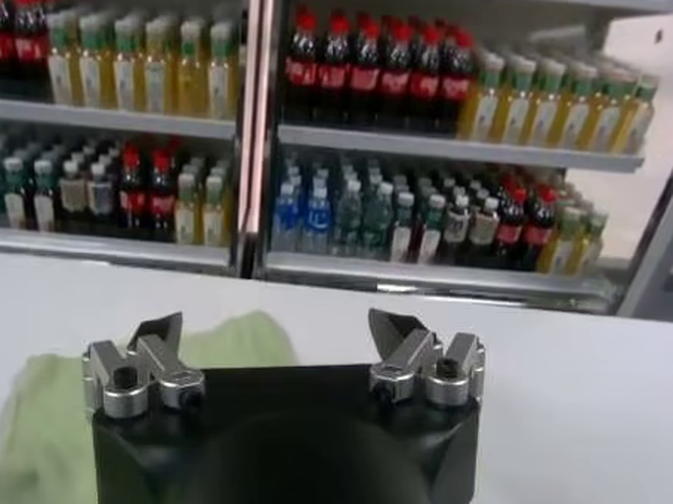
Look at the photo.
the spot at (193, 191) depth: 1.20 meters.
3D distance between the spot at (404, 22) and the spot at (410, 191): 0.43 meters.
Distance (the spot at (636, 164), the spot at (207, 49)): 1.07 meters.
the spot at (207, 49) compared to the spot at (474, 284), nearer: The spot at (207, 49).
